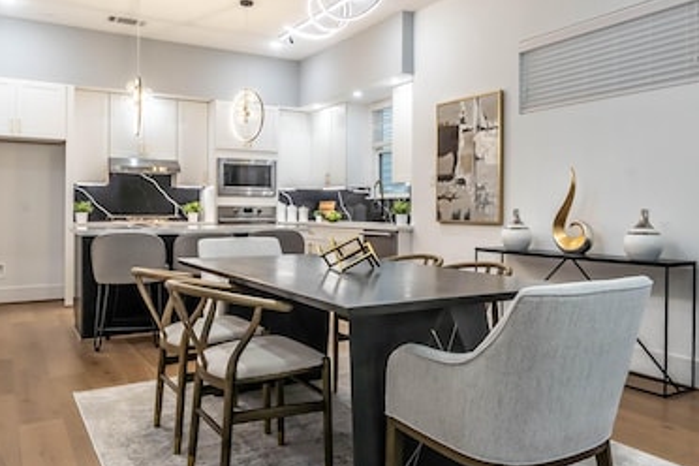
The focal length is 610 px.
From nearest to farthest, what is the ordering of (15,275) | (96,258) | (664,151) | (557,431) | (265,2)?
1. (557,431)
2. (664,151)
3. (96,258)
4. (265,2)
5. (15,275)

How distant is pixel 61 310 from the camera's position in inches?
247

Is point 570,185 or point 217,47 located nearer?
point 570,185

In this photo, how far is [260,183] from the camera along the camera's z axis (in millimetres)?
7478

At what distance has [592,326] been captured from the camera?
4.87 feet

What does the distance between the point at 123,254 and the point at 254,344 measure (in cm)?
248

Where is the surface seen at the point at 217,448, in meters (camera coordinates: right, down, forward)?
(-0.54, 0.90, 2.63)

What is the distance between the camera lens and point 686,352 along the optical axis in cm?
343

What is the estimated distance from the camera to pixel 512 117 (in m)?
4.59

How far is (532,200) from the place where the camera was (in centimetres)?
440

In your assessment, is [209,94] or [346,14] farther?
[209,94]

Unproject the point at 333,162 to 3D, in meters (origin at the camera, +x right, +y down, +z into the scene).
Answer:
(-0.17, -0.86, 7.43)

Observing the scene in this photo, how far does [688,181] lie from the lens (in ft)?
11.0

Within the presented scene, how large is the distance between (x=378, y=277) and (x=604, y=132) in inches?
87.4

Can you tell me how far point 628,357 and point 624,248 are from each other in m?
2.05

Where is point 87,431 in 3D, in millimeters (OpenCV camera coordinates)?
(-1166, 888, 2873)

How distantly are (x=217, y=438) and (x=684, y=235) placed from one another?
273cm

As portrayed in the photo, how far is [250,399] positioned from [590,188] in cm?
250

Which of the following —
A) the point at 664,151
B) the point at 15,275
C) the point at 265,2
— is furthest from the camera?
the point at 15,275

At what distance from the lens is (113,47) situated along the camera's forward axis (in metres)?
6.87

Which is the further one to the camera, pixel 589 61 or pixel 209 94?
pixel 209 94

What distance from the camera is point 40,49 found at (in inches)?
259

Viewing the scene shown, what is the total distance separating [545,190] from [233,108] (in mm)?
2619
